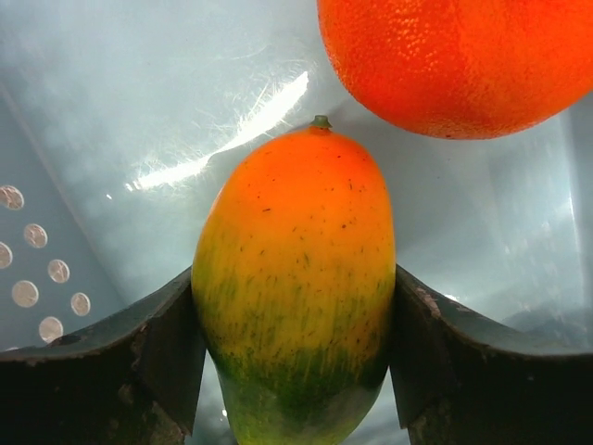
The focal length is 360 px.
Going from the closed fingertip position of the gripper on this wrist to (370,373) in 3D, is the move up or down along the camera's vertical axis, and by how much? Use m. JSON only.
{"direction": "down", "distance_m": 0.022}

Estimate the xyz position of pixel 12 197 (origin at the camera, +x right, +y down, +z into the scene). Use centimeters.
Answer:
(-9.6, -0.8, 11.9)

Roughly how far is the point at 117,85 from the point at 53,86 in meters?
0.023

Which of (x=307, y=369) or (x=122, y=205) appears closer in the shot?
(x=307, y=369)

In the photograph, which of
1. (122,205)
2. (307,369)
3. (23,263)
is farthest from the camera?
(122,205)

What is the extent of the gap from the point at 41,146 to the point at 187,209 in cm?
5.7

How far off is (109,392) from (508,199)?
14.2 cm

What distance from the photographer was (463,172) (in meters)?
0.135

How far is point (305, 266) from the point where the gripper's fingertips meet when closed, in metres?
0.060

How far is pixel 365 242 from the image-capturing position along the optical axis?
9.7 centimetres

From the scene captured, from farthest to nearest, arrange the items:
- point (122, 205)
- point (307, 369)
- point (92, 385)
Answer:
1. point (122, 205)
2. point (307, 369)
3. point (92, 385)

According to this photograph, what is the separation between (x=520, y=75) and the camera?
7.2 centimetres

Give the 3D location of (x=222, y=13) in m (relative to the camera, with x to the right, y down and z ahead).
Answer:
(-0.026, -0.068, 0.117)

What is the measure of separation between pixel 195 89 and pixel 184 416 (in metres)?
0.107

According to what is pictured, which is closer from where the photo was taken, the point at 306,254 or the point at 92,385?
the point at 92,385

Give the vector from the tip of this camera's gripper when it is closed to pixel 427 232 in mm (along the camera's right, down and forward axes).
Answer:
(52, -15, -5)

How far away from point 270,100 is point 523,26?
0.080m

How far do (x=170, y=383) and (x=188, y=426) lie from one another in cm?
2.6

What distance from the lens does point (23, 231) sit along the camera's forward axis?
11.9 centimetres

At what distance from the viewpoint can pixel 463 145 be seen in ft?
0.433

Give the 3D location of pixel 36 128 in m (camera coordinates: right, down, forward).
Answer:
(-0.097, -0.034, 0.130)

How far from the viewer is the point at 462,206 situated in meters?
0.140

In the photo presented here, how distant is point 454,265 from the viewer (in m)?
0.149

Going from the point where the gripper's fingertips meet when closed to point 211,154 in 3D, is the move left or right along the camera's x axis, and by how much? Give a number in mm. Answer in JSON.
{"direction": "left", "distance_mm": 31}

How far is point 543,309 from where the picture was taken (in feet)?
0.510

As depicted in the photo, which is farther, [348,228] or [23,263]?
[23,263]

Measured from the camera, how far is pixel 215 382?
172mm
